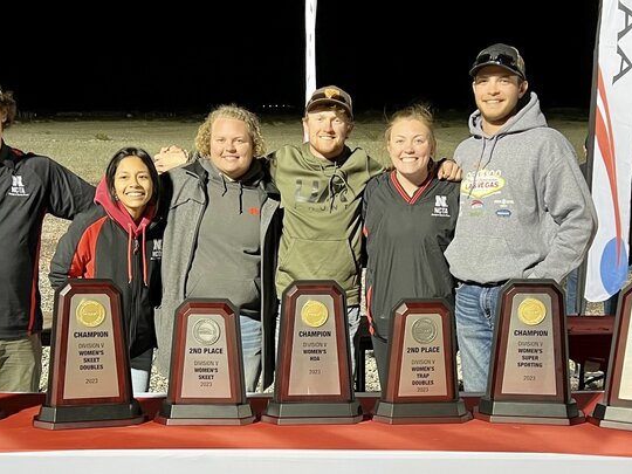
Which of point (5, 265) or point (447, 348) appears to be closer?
point (447, 348)

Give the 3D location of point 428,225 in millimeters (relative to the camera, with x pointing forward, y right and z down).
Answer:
(3049, 342, -35)

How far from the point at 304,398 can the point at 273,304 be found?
79cm

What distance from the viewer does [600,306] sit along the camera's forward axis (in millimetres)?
9108

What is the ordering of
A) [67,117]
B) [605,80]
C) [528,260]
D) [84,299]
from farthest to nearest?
[67,117] > [605,80] > [528,260] > [84,299]

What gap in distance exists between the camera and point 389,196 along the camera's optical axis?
3.10 meters

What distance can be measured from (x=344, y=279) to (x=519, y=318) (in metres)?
0.89

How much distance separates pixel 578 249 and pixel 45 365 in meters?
4.64

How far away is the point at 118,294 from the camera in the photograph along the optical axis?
7.95 feet

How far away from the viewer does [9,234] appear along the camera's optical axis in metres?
3.13

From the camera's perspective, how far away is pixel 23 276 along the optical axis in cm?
318

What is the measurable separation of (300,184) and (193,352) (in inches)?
37.7

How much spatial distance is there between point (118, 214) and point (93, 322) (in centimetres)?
64

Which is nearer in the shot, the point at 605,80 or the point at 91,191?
the point at 91,191

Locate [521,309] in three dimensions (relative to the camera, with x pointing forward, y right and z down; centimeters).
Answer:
(245, 50, 18)

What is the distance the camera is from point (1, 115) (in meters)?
3.16

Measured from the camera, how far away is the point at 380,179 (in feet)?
10.4

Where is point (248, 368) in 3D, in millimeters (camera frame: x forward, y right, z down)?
(3232, -217, 423)

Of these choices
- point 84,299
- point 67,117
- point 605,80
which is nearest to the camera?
point 84,299

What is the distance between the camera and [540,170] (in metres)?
2.98

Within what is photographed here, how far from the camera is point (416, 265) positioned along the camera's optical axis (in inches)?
120

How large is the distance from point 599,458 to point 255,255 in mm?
1320

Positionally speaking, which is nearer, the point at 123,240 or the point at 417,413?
the point at 417,413
